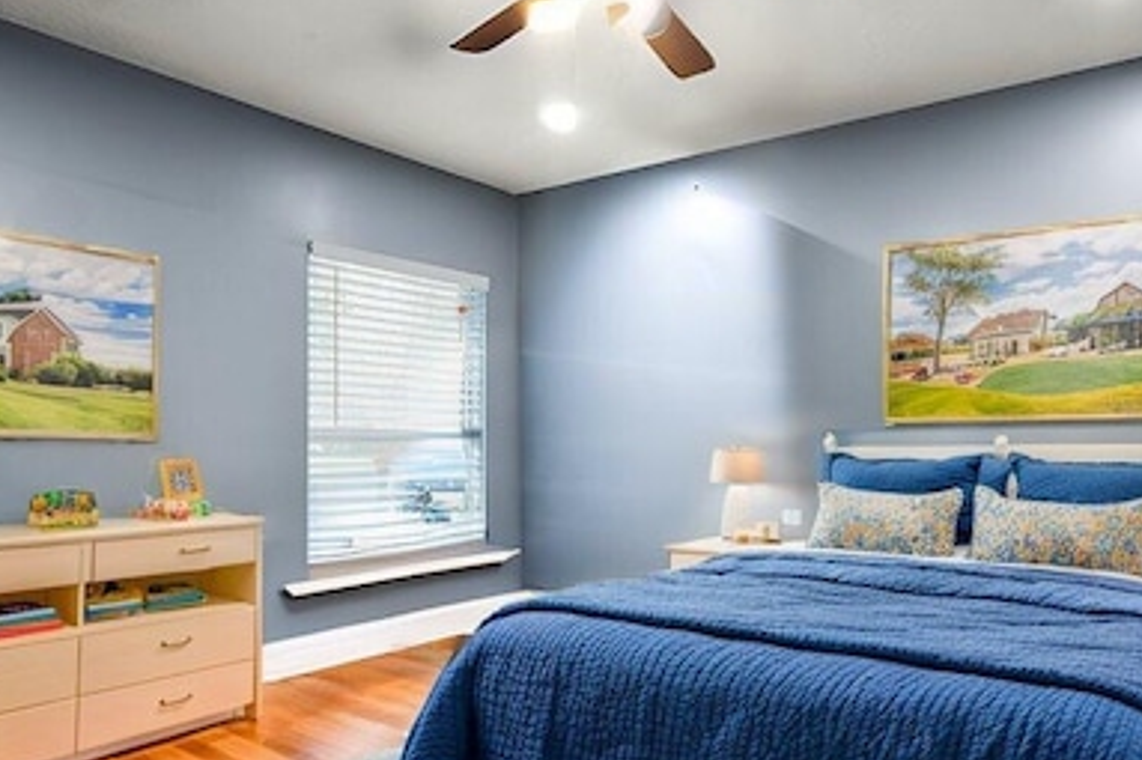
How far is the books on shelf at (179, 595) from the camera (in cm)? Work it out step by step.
Edges: (143, 599), (207, 594)
Actual size ≈ 24.6 cm
Size in the image = √((207 - 143)² + (599 - 594)²) = 64 px
Focal length ≈ 840 px
Depth = focal length · actual size / size in the image = 840 · 24.6 / 64 = 322.9 cm
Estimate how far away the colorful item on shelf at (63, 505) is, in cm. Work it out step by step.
Edges: (27, 509), (98, 506)
Actual size ≈ 26.0 cm
Size in the image = √((98 - 27)² + (509 - 506)²) = 71 px
Depth = focal length · actual size / size in the image = 840 · 26.0 / 71 = 307.6 cm
